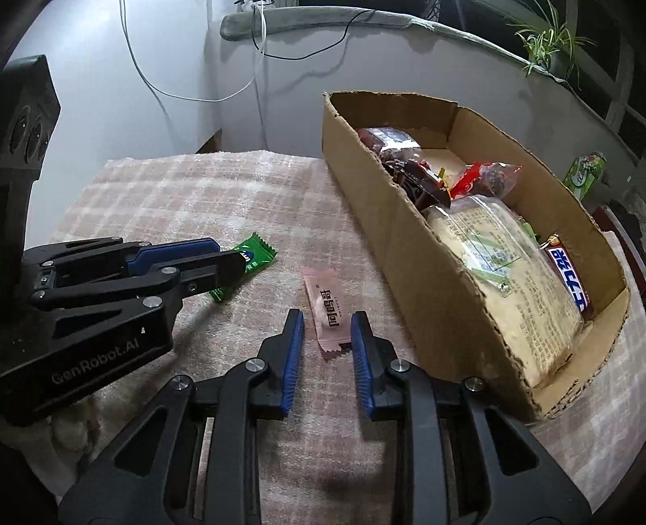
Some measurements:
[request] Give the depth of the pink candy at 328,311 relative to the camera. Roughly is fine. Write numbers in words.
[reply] Thirteen centimetres
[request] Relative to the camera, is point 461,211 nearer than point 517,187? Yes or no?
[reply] Yes
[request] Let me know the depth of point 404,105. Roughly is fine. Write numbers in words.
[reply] Twenty-one centimetres
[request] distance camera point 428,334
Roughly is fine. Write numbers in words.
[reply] Ten centimetres
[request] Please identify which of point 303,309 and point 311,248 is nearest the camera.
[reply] Point 303,309
